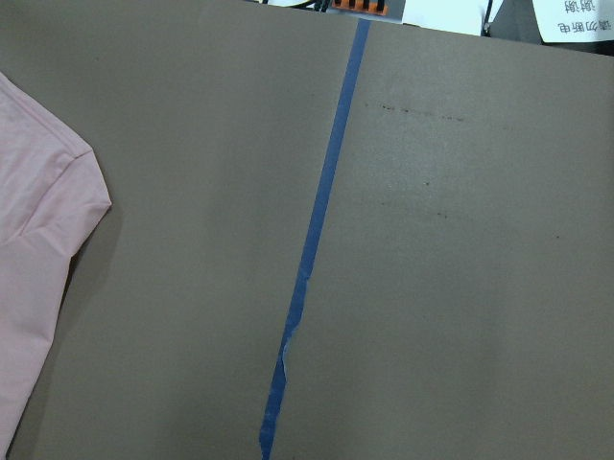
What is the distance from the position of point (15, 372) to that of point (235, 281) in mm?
171

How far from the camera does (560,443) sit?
0.963 feet

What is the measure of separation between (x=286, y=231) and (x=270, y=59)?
0.494 feet

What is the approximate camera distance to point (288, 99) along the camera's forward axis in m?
0.365

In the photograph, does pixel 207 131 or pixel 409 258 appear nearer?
pixel 409 258

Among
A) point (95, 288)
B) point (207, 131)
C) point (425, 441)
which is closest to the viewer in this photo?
point (425, 441)

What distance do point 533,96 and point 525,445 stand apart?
0.856 feet

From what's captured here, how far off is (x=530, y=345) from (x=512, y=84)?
205 mm

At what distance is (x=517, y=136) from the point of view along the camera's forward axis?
13.69 inches

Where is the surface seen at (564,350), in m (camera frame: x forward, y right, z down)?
(0.308, 0.178, 0.085)

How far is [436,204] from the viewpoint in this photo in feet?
1.106

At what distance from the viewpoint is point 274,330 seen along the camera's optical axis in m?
0.320

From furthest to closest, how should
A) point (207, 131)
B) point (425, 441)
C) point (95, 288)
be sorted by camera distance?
point (207, 131), point (95, 288), point (425, 441)

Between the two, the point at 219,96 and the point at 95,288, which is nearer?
the point at 95,288

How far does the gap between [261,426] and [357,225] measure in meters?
0.158

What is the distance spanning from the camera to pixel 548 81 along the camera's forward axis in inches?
14.11

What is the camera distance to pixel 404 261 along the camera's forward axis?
32.8 cm

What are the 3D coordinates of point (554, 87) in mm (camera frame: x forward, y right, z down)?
(357, 199, -114)

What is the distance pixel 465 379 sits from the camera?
0.306 meters

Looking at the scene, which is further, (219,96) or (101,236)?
(219,96)

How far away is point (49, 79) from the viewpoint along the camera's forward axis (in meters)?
0.381

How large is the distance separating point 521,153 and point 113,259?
1.065 feet

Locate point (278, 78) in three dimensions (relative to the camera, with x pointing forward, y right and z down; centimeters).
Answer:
(37.0, -2.5, -12.6)
